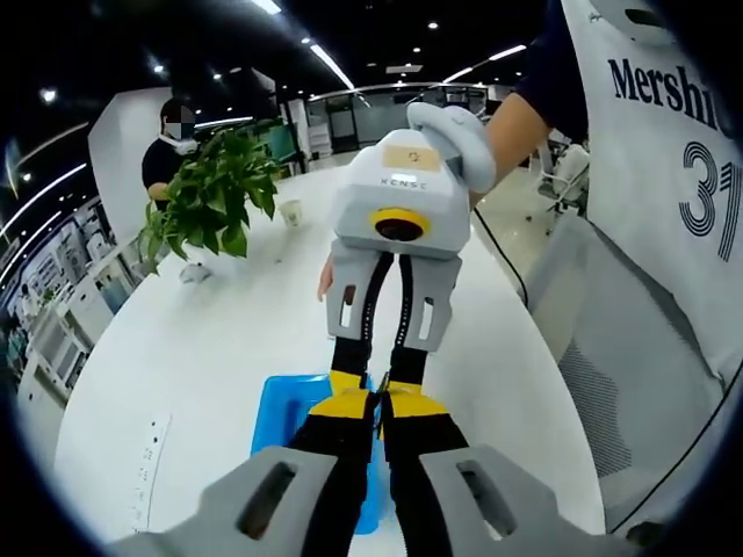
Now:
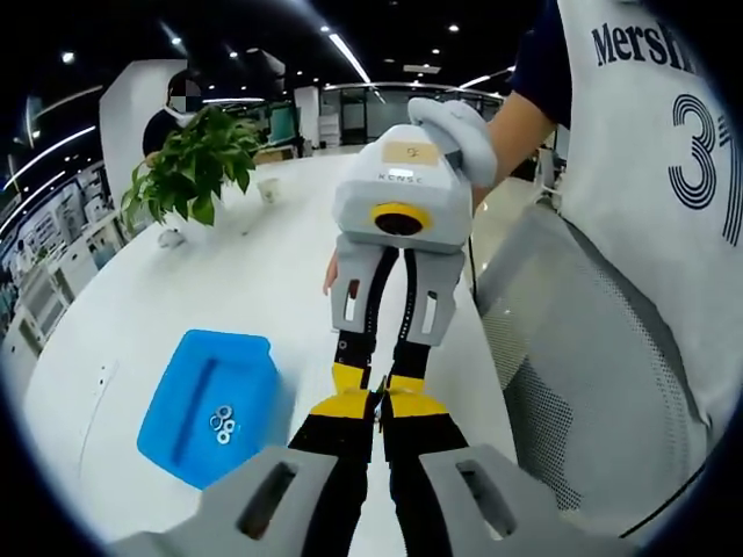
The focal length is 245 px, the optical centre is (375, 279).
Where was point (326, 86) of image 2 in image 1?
[311, 97]
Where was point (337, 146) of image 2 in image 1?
[329, 156]
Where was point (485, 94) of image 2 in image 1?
[469, 85]
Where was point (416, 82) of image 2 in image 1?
[399, 83]
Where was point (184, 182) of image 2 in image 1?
[210, 215]
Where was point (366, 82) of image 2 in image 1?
[350, 89]
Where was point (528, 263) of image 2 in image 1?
[565, 265]
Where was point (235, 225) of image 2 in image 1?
[262, 253]
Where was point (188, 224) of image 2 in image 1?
[217, 257]
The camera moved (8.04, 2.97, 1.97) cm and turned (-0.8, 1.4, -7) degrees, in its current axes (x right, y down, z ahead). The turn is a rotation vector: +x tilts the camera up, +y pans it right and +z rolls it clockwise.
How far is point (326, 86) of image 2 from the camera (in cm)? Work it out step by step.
In image 1: (311, 97)
Lens distortion: too large to triangulate
Depth ≈ 458.4 cm
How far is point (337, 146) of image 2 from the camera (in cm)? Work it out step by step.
In image 1: (329, 156)
Lens distortion: too large to triangulate
Depth ≈ 562.0 cm
